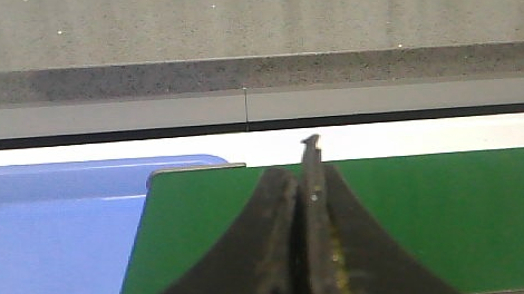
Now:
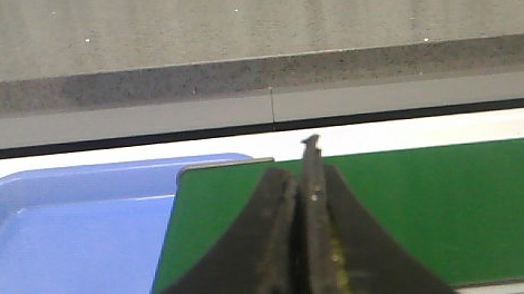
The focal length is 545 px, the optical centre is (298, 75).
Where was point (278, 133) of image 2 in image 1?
[250, 133]
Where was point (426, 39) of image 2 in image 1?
[400, 45]
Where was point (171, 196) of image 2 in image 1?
[140, 197]
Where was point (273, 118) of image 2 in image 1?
[246, 118]
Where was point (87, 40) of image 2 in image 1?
[59, 32]
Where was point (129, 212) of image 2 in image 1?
[99, 210]
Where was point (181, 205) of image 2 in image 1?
[152, 207]
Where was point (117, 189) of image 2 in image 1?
[87, 188]
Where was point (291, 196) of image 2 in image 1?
on the gripper
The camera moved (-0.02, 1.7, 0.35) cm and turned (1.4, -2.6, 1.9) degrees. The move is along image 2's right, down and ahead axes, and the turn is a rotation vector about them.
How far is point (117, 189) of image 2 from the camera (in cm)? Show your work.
Same point in image 1: (87, 188)
Lens distortion: small
With the camera's turn undone = (87, 188) rotated by (-1.4, 2.6, -1.9) degrees = (118, 206)
Shift in y = 206 - 189 = 17 px
Pixels from centre = 206 - 75 = 131 px
Depth = (focal length × move down - pixels from centre × move ahead) / shift = (545 × 1.7 - 131 × 0.35) / 17 = (926.5 - 45.85) / 17 = 880.65 / 17 = 51.8 cm
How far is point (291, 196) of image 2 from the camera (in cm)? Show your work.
Same point in image 1: it moves with the camera, so can't triangulate
Depth ≈ 10.6 cm
